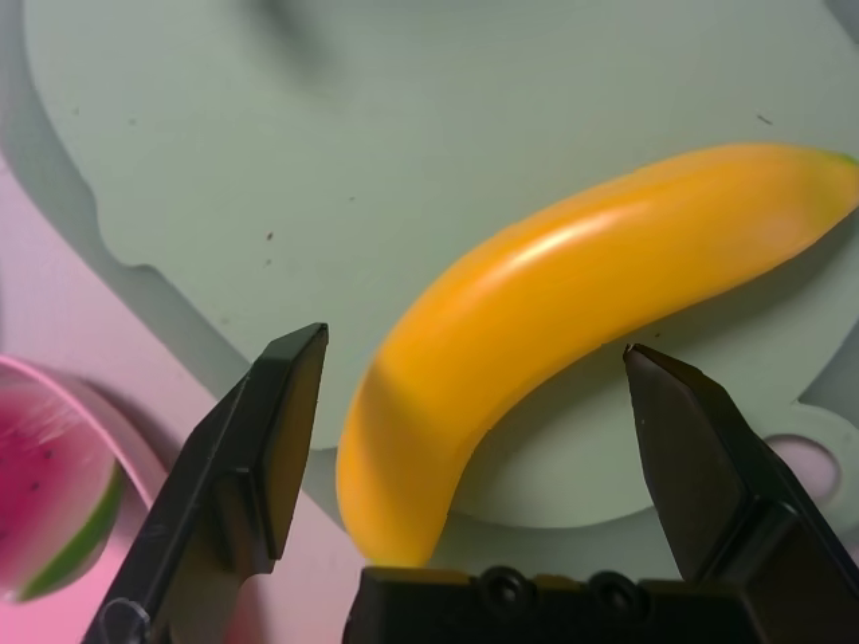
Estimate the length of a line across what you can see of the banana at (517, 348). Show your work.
True size ≈ 14.3 cm
Edges: (338, 496), (765, 145)
Apparent size = sqrt((765 - 338)^2 + (496 - 145)^2) = 553 px
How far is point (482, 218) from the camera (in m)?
0.162
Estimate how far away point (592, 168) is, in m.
0.148
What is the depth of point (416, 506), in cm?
15.0
